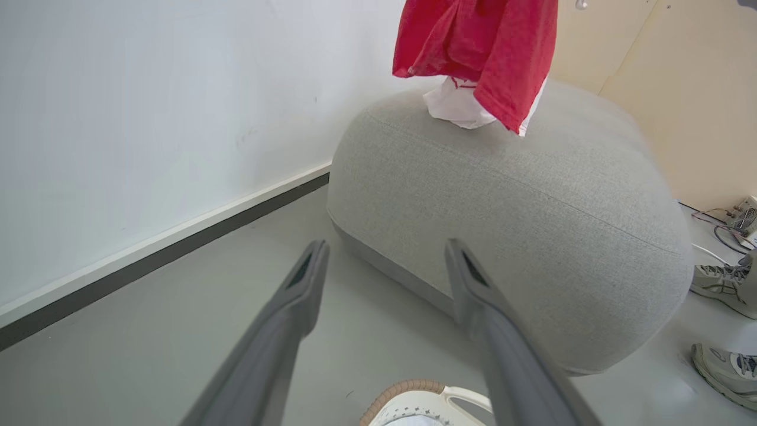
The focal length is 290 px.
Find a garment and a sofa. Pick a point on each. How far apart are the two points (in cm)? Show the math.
Garment: at (478, 47), depth ~ 35.7 cm
Sofa: at (502, 207), depth ~ 38.5 cm
Offset across the image ~ 20.3 cm
Depth offset = 38.5 - 35.7 = 2.8 cm
Total distance = sqrt(offset across the image**2 + depth offset**2) = sqrt(20.3**2 + 2.8**2) = 20.5 cm
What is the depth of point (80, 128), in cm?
34.4
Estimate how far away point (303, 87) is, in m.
0.620
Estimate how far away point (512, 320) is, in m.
0.070
